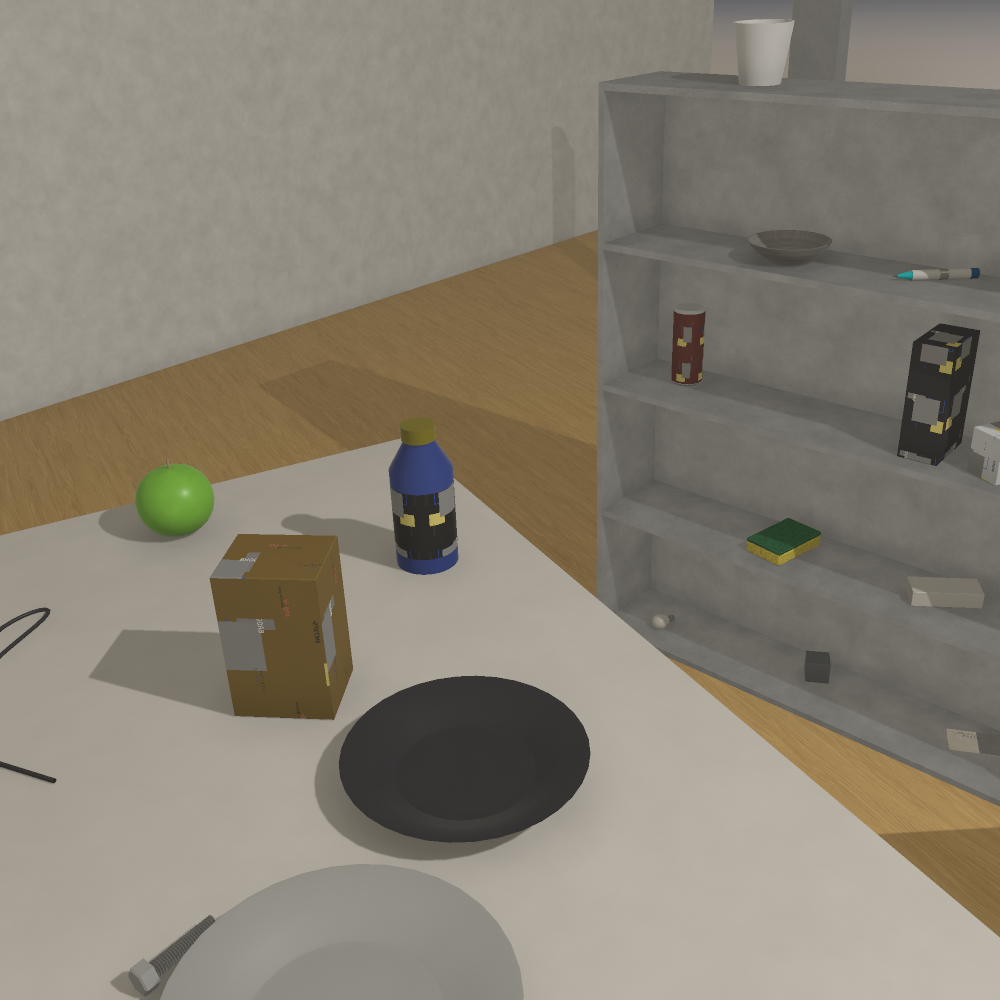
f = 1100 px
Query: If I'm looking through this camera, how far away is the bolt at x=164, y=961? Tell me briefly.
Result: About 59.7 centimeters.
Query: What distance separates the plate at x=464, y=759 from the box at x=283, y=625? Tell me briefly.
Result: Straight line: 15.5 centimeters.
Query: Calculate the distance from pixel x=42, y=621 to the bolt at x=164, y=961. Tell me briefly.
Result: Looks like 41.2 centimeters.
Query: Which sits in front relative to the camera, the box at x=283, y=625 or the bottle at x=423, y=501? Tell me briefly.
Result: That would be the box.
